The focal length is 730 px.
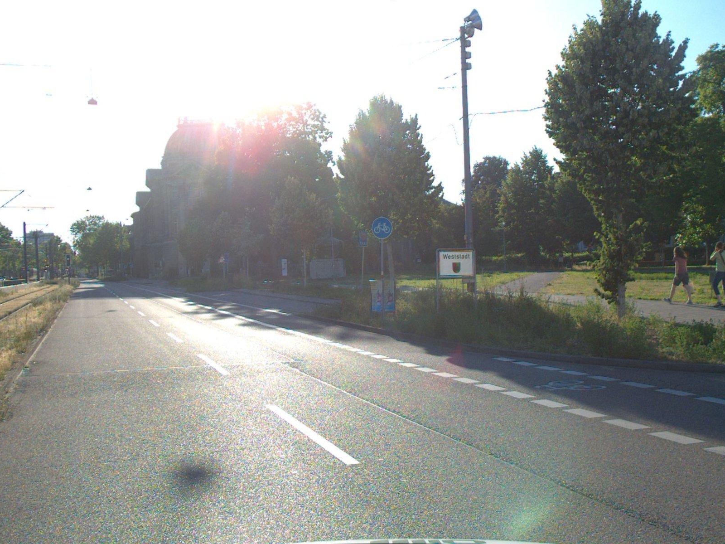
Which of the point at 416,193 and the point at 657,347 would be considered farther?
the point at 416,193

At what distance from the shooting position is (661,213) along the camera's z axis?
5779cm

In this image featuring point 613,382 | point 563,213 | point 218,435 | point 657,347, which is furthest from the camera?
point 563,213

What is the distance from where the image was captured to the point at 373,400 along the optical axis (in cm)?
929

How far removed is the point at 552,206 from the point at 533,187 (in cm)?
1016

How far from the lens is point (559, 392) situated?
9.43 meters

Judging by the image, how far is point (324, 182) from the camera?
252 feet

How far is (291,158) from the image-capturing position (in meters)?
75.3

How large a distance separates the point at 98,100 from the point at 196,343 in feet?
50.9

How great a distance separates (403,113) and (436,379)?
2042 cm

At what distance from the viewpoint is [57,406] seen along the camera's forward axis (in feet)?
29.5

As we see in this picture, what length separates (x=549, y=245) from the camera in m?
77.2

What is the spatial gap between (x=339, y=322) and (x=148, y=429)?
15.0m

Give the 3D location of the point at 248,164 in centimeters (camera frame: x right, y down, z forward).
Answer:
(-1157, -1044, 7497)

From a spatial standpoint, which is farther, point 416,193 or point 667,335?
point 416,193

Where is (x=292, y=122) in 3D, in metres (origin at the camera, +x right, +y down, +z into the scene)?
(-7.22, -14.90, 76.55)

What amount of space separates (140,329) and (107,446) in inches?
598

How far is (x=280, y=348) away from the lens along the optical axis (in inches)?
606

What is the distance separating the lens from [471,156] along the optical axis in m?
33.9

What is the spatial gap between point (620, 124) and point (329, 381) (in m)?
8.70

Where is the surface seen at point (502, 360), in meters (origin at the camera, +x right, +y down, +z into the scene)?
(2.50, 1.51, 13.04)

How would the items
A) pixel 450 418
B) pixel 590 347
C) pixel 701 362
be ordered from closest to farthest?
pixel 450 418 < pixel 701 362 < pixel 590 347

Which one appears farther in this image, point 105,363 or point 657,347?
point 105,363
